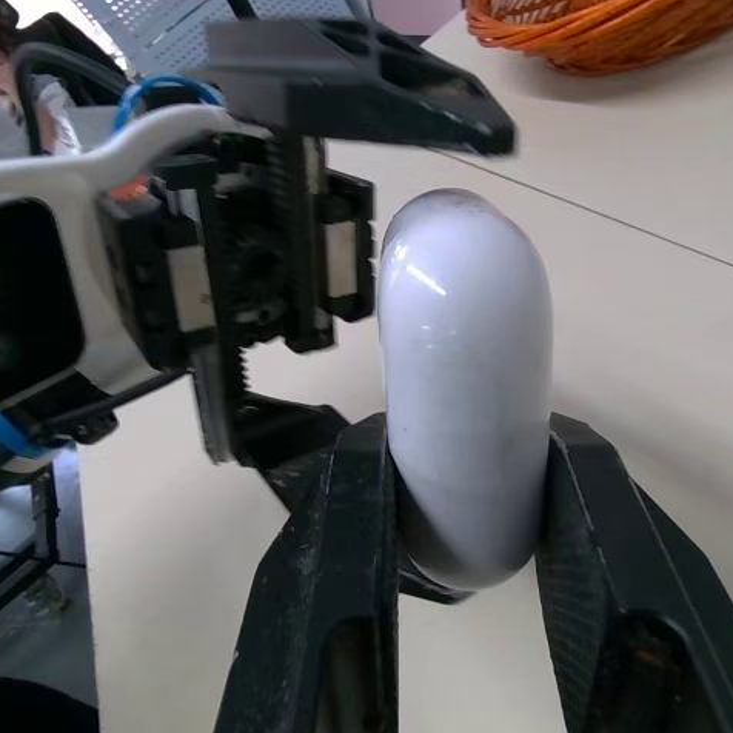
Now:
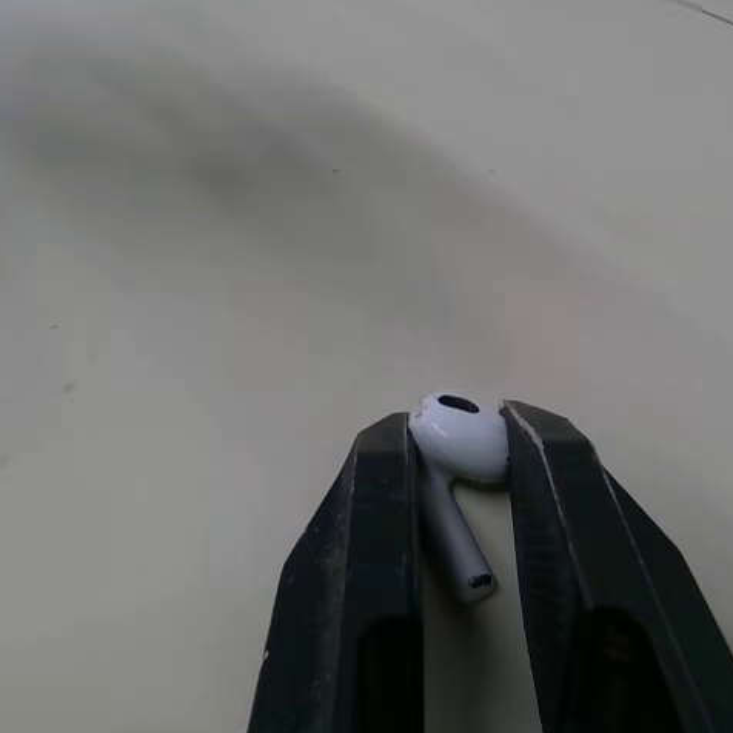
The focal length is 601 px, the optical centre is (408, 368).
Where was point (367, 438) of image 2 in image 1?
on the gripper
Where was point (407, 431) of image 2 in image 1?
on the gripper
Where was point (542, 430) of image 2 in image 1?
on the gripper
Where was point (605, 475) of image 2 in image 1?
on the gripper
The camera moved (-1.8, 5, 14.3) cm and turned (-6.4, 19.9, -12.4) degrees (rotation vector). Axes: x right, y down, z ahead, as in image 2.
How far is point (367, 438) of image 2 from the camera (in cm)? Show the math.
Same point in image 1: it moves with the camera, so can't triangulate
Depth: about 8.4 cm
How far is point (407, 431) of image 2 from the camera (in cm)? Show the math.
Same point in image 1: it moves with the camera, so can't triangulate
Depth: about 8.9 cm
